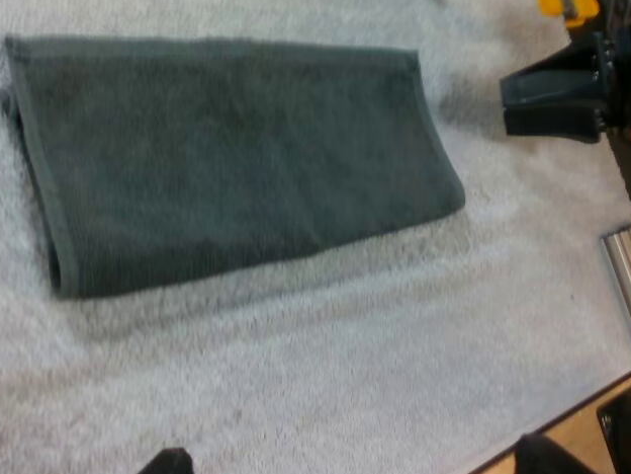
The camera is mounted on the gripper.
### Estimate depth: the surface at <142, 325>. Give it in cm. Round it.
approx. 32 cm

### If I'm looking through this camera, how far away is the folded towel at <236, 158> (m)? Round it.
approx. 0.38 m

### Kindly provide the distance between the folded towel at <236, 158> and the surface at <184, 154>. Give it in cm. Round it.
approx. 3 cm

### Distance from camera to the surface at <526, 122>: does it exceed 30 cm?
yes

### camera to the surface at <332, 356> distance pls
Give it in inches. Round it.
approx. 15 in

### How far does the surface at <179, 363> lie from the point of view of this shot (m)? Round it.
approx. 0.33 m

